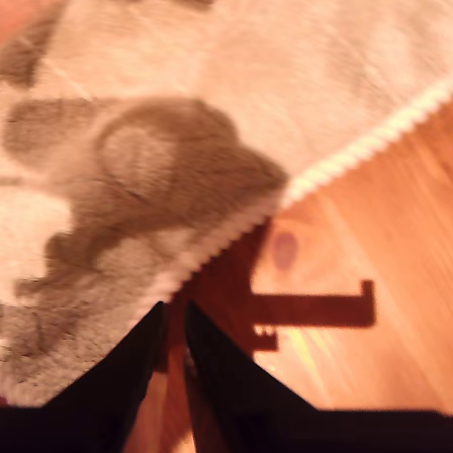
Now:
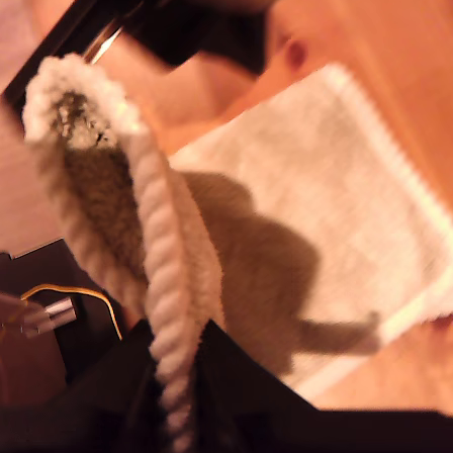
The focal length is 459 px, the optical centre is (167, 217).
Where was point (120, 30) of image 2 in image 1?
moved
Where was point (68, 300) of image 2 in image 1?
out of view
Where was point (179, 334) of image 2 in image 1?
moved
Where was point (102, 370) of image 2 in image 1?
on the gripper
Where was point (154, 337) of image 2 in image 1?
on the gripper
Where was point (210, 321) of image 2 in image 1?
on the gripper
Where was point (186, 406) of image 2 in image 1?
moved
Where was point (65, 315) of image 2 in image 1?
out of view
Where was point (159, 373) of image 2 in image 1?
on the gripper
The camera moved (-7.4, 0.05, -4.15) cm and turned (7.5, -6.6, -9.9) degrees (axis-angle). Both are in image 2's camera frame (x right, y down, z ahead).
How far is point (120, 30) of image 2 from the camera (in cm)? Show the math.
Match in image 1: it moved, so can't triangulate
Estimated depth ≈ 15.8 cm
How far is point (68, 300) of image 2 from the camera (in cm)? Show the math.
Match in image 1: out of view, so can't triangulate
Estimated depth ≈ 91.1 cm
